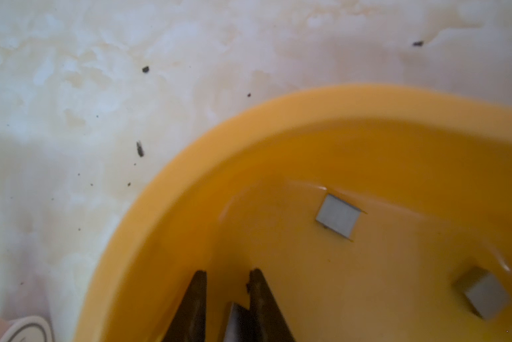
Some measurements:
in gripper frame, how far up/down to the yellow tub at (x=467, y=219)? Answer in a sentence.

The gripper's vertical error to the yellow tub at (x=467, y=219), expressed in its own frame, is 0.023 m up.

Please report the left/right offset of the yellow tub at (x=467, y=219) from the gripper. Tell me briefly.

0.103 m right to line up with the yellow tub.

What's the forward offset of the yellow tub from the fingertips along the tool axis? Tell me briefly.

Close to 0.010 m.

